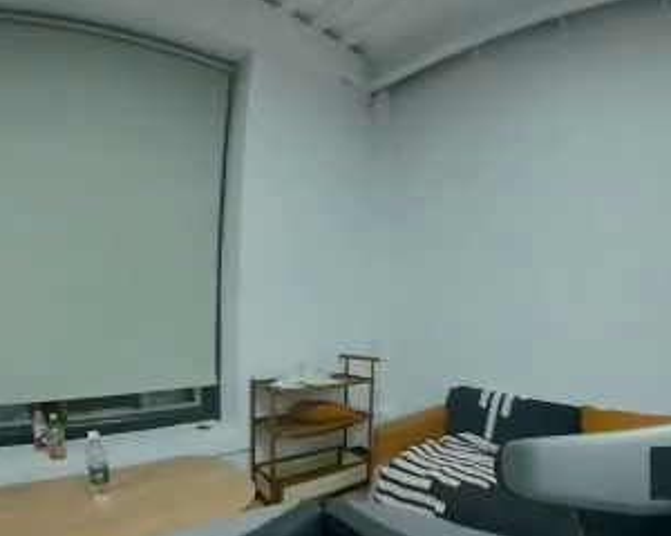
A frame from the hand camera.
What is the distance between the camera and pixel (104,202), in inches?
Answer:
60.0in, roughly.
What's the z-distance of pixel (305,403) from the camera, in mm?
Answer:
Pixel (305,403) sits about 1812mm away.
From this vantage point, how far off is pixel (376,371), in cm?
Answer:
That's 230.7cm.
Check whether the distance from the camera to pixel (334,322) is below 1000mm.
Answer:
no
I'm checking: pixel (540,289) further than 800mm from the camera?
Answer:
yes
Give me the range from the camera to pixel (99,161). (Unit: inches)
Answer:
Depth: 60.0in.
